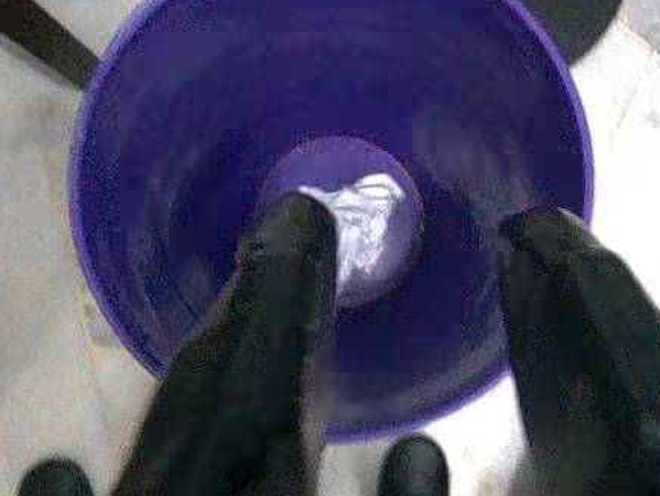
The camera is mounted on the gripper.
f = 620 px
The z-distance from the camera to the purple bin @ (168, 142) is 37.2 centimeters.
Seen from the camera, the crumpled white tissue @ (361, 219) lies at a depth of 57.0 centimeters.
Of the surface at (85, 169) and the surface at (43, 257), the camera is closer to the surface at (85, 169).
Between the surface at (376, 254) and the surface at (526, 420), the one that comes first in depth is the surface at (526, 420).
Out of the surface at (190, 183) and the surface at (108, 425), closest to the camera is the surface at (190, 183).
From the lens, the surface at (435, 184) is about 53.5 centimeters away.
distance from the surface at (376, 254) to the crumpled white tissue @ (361, 219) is roughly 3.5 centimeters
